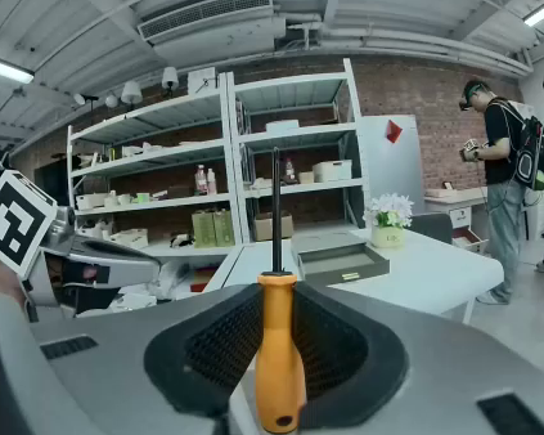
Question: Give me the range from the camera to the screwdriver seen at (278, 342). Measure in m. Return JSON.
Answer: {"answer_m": 0.11}

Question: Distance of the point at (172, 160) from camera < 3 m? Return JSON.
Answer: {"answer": true}

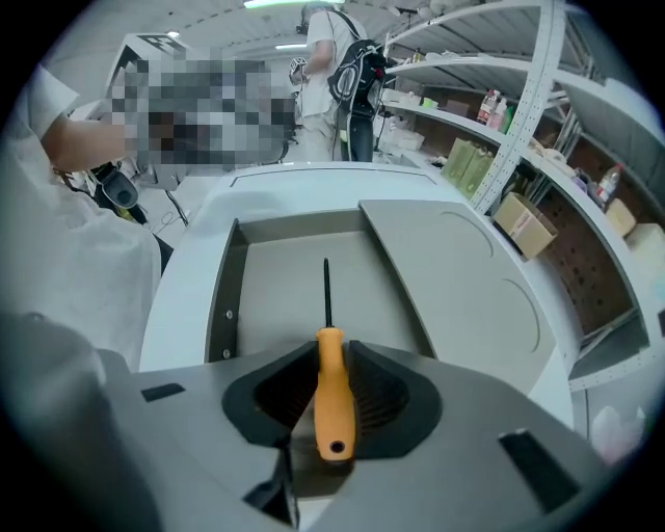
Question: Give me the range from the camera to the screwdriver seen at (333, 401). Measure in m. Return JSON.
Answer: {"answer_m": 0.09}

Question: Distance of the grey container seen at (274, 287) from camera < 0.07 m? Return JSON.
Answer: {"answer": false}

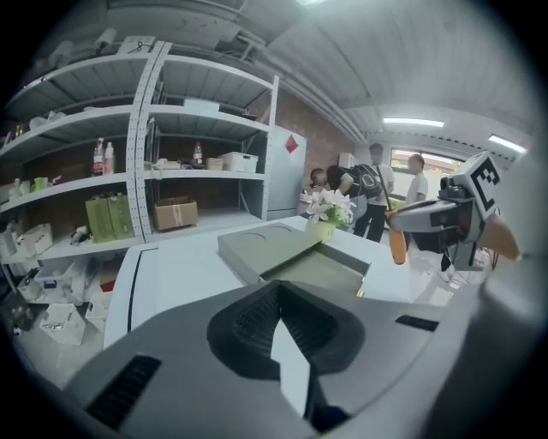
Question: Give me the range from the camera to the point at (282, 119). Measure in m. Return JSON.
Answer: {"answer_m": 1.74}

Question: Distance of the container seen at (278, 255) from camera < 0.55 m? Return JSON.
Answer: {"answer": true}

